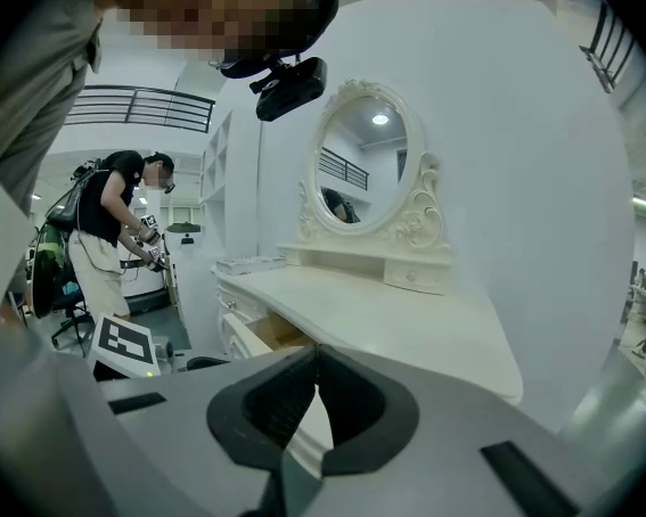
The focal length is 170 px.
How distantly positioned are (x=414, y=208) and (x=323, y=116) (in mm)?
633

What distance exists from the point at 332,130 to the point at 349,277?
697mm

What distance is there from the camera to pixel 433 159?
453mm

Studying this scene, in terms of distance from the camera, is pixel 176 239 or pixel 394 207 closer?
pixel 394 207

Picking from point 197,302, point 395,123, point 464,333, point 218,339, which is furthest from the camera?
point 218,339

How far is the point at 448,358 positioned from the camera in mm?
180

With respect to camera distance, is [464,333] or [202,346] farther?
[202,346]

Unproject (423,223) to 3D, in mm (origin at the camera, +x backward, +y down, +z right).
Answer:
(-496, -110, 316)

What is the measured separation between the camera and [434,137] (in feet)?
1.50

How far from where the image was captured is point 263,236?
118.0cm

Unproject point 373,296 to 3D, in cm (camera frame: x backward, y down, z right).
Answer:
(-40.7, 9.3, 12.3)

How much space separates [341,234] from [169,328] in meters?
1.88

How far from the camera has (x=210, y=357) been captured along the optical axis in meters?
0.20

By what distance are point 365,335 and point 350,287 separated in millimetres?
239

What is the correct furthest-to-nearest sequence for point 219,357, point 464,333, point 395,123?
1. point 395,123
2. point 464,333
3. point 219,357

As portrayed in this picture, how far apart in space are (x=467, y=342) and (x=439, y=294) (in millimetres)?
209

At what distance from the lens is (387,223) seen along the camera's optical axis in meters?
0.58

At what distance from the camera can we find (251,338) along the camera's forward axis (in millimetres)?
274

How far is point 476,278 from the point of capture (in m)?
0.42

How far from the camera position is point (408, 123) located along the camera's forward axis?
479 millimetres

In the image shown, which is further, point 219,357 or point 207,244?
point 207,244

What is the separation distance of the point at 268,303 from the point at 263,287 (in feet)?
0.27

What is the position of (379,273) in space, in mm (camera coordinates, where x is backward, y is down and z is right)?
(-558, 51, 190)
